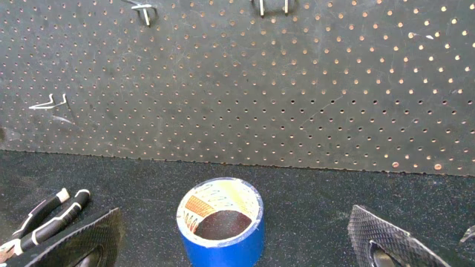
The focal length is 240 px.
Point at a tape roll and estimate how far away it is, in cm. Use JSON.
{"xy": [220, 212], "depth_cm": 30.8}
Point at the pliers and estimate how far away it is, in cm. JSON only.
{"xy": [30, 234], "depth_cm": 29.3}
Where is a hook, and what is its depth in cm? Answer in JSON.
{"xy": [38, 107], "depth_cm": 43.3}
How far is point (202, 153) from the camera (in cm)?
40.1
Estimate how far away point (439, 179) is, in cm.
32.6
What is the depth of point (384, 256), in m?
0.076
